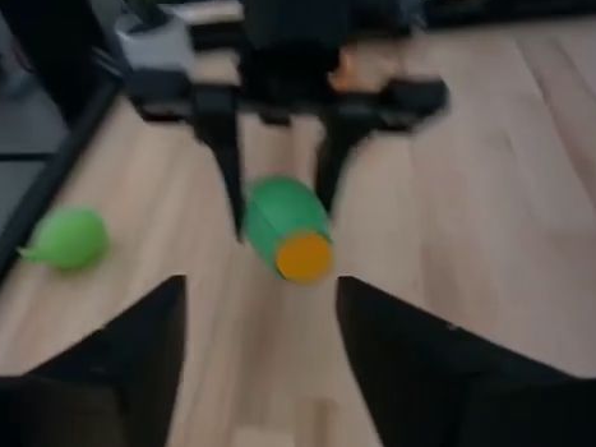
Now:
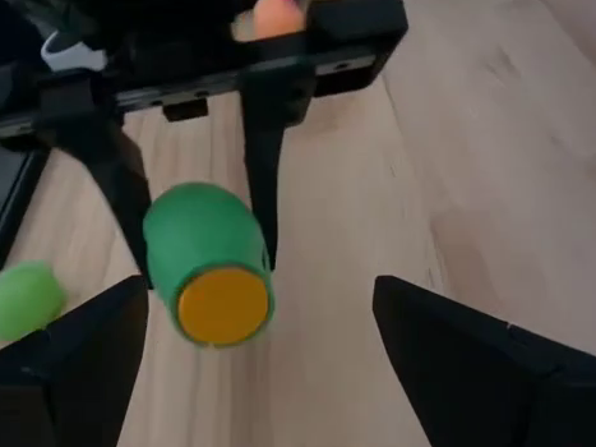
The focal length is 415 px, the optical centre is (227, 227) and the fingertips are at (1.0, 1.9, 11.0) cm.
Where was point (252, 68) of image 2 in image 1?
[339, 108]
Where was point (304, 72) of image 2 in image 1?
[375, 119]
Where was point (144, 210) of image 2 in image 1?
[240, 189]
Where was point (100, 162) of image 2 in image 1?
[225, 146]
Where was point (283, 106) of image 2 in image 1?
[355, 136]
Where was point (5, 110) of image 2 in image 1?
[167, 96]
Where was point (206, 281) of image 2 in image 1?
[300, 243]
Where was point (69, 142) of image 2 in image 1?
[206, 127]
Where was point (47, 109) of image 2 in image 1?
[200, 103]
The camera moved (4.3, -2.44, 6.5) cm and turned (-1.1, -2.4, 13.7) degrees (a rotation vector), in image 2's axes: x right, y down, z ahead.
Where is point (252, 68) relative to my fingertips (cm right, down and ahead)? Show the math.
Match in image 1: (339, 108)
Lens distortion: small
Without the rotation = (339, 108) rotated by (1.1, 2.4, -13.7) degrees = (325, 72)
Shift in x = 325 - 252 = 73 px
Pixels from centre = 325 - 227 = 98 px
Depth = (focal length * move right - pixels from centre * move ahead) / shift = (415 * 4.3 - 98 * 6.5) / 73 = (1784.5 - 637) / 73 = 1147.5 / 73 = 15.7 cm
Right of the camera = (x - centre x) * depth / focal length = (252 - 227) * 15.7 / 415 = 0.9 cm
Down from the camera = (y - centre y) * depth / focal length = (68 - 227) * 15.7 / 415 = -6.0 cm
From the fingertips = (right, down, depth) - fingertips = (0.9, -6.0, 15.7) - (1.0, 1.9, 11.0) = (-0.1, -7.9, 4.7) cm
Between the fingers? no
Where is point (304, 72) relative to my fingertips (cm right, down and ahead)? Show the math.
Match in image 1: (375, 119)
Lens distortion: small
Without the rotation = (375, 119) rotated by (1.1, 2.4, -13.7) degrees = (364, 74)
Shift in x = 364 - 304 = 60 px
Pixels from centre = 364 - 227 = 137 px
Depth = (focal length * move right - pixels from centre * move ahead) / shift = (415 * 4.3 - 137 * 6.5) / 60 = (1784.5 - 890.5) / 60 = 894 / 60 = 14.9 cm
Right of the camera = (x - centre x) * depth / focal length = (304 - 227) * 14.9 / 415 = 2.8 cm
Down from the camera = (y - centre y) * depth / focal length = (72 - 227) * 14.9 / 415 = -5.6 cm
From the fingertips = (right, down, depth) - fingertips = (2.8, -5.6, 14.9) - (1.0, 1.9, 11.0) = (1.8, -7.5, 3.9) cm
Between the fingers? no
